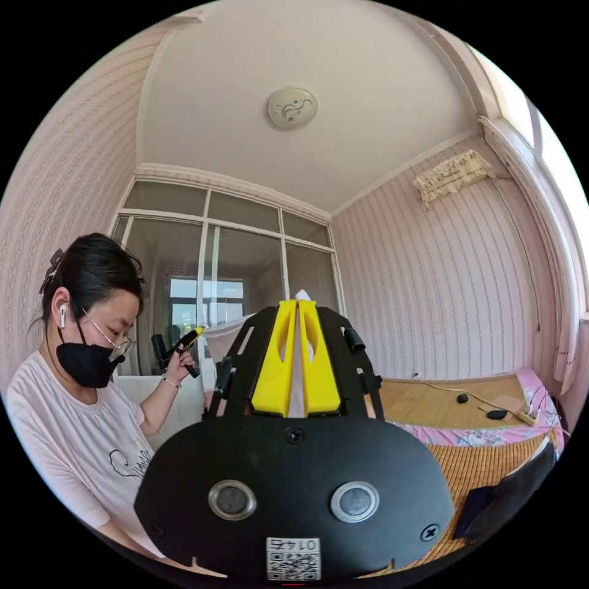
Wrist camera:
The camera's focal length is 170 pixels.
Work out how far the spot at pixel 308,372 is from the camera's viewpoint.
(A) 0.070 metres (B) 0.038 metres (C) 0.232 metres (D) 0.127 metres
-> A
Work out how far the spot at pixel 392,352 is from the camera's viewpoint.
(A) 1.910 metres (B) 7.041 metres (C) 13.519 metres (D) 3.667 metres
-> A
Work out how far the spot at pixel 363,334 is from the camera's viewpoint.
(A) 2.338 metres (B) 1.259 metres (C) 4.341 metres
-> A
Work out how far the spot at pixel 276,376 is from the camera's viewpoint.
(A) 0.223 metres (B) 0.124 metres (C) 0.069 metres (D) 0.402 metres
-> C
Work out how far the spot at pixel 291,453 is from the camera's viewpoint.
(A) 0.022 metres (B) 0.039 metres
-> B
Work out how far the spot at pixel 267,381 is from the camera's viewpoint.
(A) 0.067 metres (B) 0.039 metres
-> A
